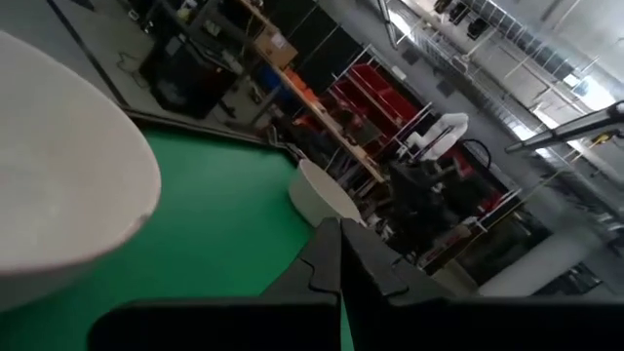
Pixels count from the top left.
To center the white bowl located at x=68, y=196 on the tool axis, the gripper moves 7.4 inches left and 1.3 inches down.
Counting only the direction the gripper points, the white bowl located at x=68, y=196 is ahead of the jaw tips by 4.4 inches.
